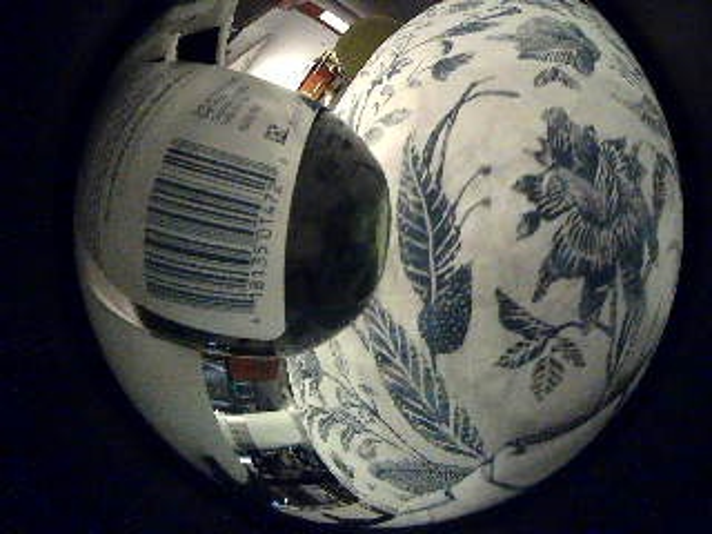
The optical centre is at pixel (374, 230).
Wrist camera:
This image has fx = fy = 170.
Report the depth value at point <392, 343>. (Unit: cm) It's about 7.1 centimeters away.
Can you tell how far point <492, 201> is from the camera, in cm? The camera is 5.8 centimeters from point <492, 201>.
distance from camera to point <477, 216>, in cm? Depth: 6.2 centimeters.
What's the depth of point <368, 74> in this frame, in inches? Its depth is about 7.2 inches.
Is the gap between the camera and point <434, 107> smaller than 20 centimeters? Yep.
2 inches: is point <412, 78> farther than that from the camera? Yep.
